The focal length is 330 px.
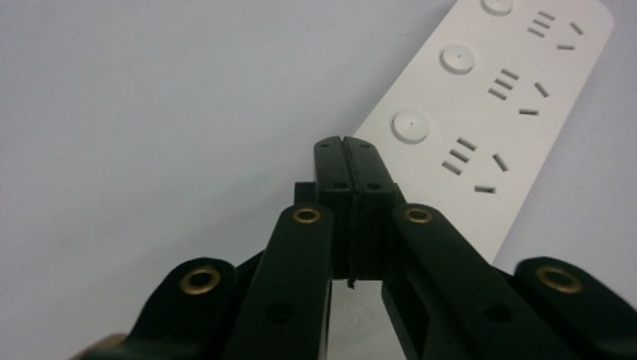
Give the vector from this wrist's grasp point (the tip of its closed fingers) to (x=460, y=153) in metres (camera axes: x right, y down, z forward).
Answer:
(0.048, -0.013, 0.021)

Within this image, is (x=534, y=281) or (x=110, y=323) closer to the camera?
(x=534, y=281)

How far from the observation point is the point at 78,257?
0.148 meters

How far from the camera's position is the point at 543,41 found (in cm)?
15.3

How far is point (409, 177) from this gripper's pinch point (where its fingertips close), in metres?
0.031

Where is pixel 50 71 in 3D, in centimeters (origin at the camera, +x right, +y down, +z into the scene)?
(-15.7, -6.4, 18.9)

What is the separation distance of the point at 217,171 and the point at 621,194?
0.198 metres

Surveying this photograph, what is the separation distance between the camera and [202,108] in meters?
0.178

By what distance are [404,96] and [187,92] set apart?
4.68 inches

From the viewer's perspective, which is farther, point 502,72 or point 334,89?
point 334,89

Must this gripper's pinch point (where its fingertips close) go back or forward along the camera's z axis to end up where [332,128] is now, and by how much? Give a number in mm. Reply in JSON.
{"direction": "forward", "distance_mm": 61}

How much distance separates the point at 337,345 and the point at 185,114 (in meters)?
0.141

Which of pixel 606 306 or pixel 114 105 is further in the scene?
pixel 114 105

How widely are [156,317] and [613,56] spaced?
25.8 centimetres

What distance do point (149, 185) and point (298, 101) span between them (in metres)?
0.088

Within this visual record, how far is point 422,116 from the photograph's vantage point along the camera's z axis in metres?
0.137

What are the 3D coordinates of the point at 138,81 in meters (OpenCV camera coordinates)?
(-0.103, -0.056, 0.185)

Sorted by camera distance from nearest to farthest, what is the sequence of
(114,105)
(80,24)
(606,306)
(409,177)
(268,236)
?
1. (606,306)
2. (409,177)
3. (268,236)
4. (114,105)
5. (80,24)

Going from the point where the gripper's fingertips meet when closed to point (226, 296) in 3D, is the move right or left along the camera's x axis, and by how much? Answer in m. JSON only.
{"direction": "left", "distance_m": 0.026}

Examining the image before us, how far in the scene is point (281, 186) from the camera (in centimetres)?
16.0

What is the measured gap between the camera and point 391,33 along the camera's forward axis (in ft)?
0.645

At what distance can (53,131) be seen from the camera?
0.174 metres

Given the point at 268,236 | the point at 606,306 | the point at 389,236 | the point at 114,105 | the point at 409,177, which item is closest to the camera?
the point at 606,306

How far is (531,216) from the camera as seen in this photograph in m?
0.153

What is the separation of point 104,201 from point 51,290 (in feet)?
0.142

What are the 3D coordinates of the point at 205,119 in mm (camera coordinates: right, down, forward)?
(-61, -33, 175)

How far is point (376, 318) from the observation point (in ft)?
0.311
